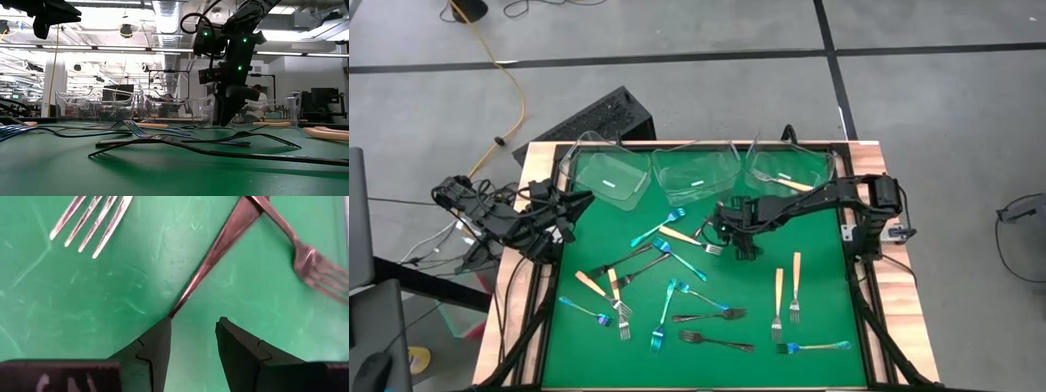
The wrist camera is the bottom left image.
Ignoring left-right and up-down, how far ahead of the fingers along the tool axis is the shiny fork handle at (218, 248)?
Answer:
28mm along the approach axis.
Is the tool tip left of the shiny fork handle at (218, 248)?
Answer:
Yes.
